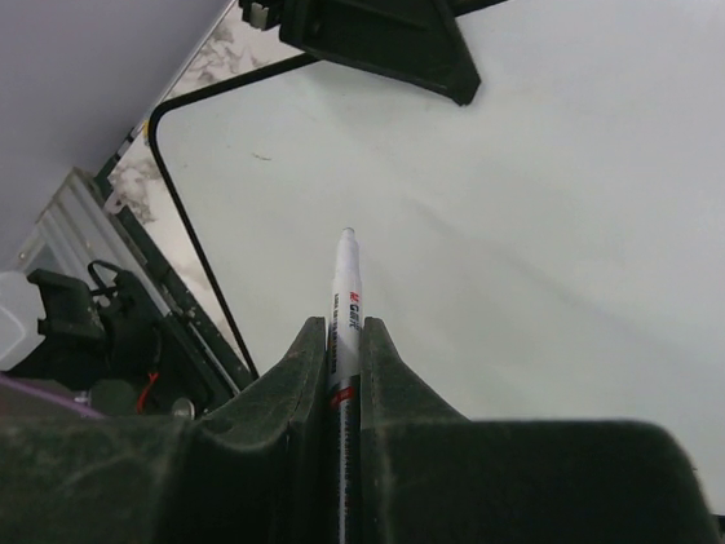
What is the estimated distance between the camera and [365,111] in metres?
0.236

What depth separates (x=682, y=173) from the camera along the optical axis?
0.207 metres

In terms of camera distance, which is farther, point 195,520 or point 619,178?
point 619,178

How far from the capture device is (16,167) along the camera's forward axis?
2.028 ft

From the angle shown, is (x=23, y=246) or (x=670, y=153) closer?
(x=670, y=153)

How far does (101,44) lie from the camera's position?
1.915 feet

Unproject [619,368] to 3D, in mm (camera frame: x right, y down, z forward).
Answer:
(132, 50, 258)

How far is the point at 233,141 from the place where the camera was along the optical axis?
0.886 ft

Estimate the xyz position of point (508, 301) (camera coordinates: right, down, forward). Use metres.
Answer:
(0.075, 0.015, 0.258)

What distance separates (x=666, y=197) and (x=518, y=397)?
0.436ft

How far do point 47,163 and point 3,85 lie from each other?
11.0cm

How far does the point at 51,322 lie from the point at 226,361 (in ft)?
0.512

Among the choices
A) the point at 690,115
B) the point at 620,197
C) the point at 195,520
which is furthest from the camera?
the point at 620,197

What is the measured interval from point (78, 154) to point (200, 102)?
48.4 centimetres

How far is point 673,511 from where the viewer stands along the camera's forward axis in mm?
32

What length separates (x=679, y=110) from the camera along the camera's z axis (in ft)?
0.647

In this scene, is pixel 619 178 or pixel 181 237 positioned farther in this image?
pixel 181 237

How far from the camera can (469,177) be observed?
23.4 centimetres

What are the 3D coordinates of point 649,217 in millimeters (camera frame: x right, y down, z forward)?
(126, -24, 219)

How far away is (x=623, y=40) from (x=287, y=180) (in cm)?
16.5

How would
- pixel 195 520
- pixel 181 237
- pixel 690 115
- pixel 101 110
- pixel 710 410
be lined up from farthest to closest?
pixel 101 110 → pixel 181 237 → pixel 710 410 → pixel 690 115 → pixel 195 520

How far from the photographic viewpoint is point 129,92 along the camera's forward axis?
0.642 m

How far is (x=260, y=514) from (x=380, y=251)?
0.757ft
